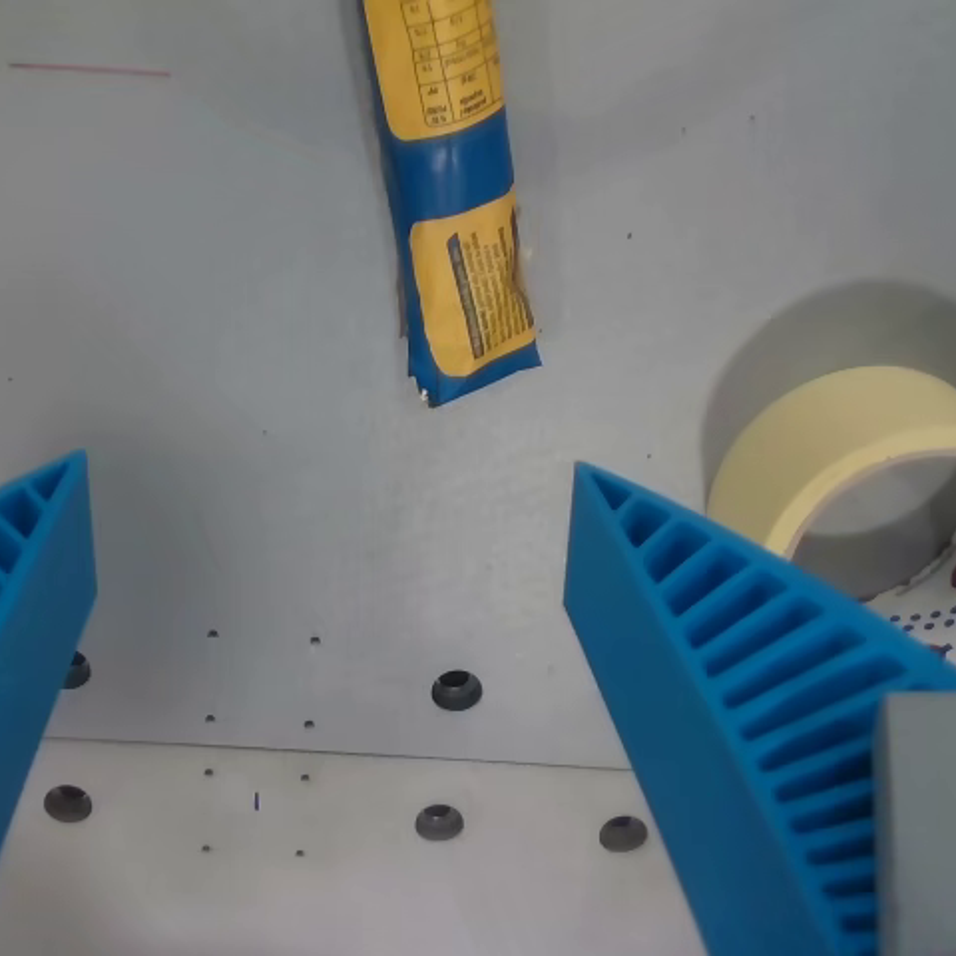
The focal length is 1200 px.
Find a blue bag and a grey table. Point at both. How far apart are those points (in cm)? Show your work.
Blue bag: at (453, 198), depth ≈ 32.8 cm
Grey table: at (86, 299), depth ≈ 37.1 cm
Offset in the image plane ≈ 11.0 cm
Depth offset = 37.1 − 32.8 = 4.3 cm
Distance = √(offset in the image plane² + depth offset²) = √(11.0² + 4.3²) = 11.8 cm
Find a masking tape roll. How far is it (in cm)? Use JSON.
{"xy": [841, 469], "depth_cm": 34.1}
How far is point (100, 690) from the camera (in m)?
0.434
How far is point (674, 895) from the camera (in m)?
0.477
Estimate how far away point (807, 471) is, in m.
0.349
